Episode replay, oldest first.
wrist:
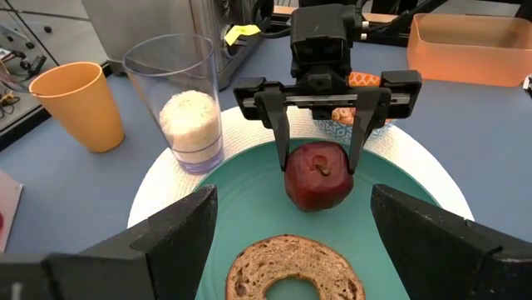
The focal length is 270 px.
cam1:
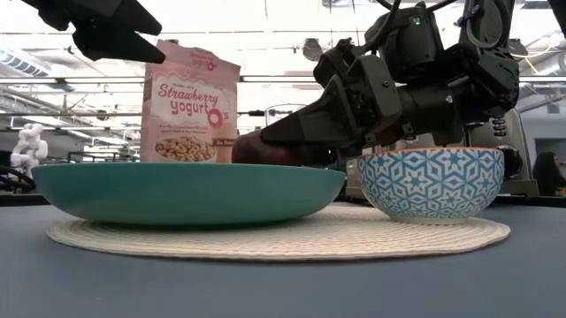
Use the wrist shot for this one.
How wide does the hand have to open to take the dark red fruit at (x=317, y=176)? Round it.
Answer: Somewhere near 6 cm.
